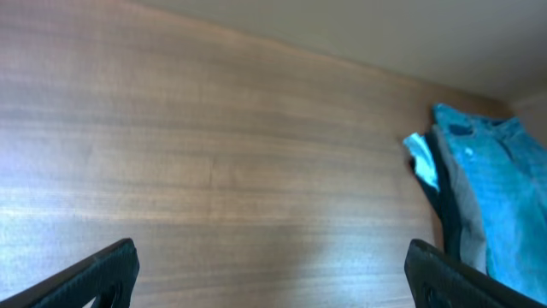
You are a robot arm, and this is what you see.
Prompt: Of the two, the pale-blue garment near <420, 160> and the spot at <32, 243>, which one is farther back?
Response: The pale-blue garment near <420, 160>.

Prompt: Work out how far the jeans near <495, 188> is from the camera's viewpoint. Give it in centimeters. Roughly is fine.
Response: Around 62 cm.

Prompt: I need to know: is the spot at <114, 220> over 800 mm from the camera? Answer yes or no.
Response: No.

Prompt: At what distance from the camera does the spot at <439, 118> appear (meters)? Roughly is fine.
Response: Around 0.67 m.

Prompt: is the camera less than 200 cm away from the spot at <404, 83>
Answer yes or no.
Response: Yes.

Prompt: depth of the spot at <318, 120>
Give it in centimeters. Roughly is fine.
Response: Around 54 cm.

